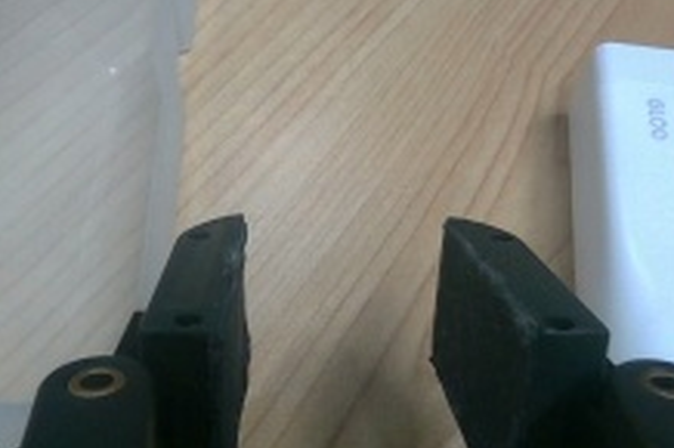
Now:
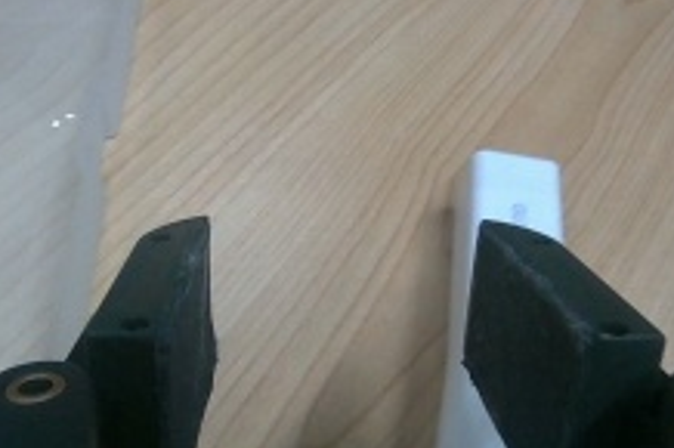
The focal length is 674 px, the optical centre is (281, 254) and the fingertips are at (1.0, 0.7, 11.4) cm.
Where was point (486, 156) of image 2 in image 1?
[611, 48]
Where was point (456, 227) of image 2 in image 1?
[572, 134]
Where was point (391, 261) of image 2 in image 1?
[500, 172]
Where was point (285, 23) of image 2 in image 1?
out of view
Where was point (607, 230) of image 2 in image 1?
out of view
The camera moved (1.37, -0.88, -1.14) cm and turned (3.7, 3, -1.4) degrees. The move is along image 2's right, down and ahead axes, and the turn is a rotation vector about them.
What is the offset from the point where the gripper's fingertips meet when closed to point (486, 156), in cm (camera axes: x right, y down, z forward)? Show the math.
Match in image 1: (611, 48)
Lens distortion: small
Corrected for the turn = (611, 48) rotated by (-3.7, -3, 1.4) degrees = (567, 106)
Parallax in x = 567 - 486 = 81 px
Pixels from centre = 567 - 281 = 286 px
Depth = (focal length * move right - pixels from centre * move ahead) / parallax = (674 * 1.37 - 286 * (-1.14)) / 81 = (923.38 - (-326.04)) / 81 = 1249.42 / 81 = 15.4 cm
Right of the camera = (x - centre x) * depth / focal length = (486 - 281) * 15.4 / 674 = 4.7 cm
Down from the camera = (y - centre y) * depth / focal length = (156 - 254) * 15.4 / 674 = -2.2 cm
From the fingertips = (right, down, depth) - fingertips = (4.7, -2.2, 15.4) - (1.0, 0.7, 11.4) = (3.7, -2.9, 4.0) cm
Between the fingers? no
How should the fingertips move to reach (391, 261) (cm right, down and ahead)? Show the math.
Match in image 1: (500, 172)
Lens distortion: small
Corrected for the turn = (500, 172) rotated by (-3.7, -3, 1.4) degrees = (462, 222)
Parallax in x = 462 - 391 = 71 px
Pixels from centre = 462 - 281 = 181 px
Depth = (focal length * move right - pixels from centre * move ahead) / parallax = (674 * 1.37 - 181 * (-1.14)) / 71 = (923.38 - (-206.34)) / 71 = 1129.72 / 71 = 15.9 cm
Right of the camera = (x - centre x) * depth / focal length = (391 - 281) * 15.9 / 674 = 2.6 cm
Down from the camera = (y - centre y) * depth / focal length = (261 - 254) * 15.9 / 674 = 0.2 cm
From the fingertips = (right, down, depth) - fingertips = (2.6, 0.2, 15.9) - (1.0, 0.7, 11.4) = (1.6, -0.5, 4.5) cm
Between the fingers? no
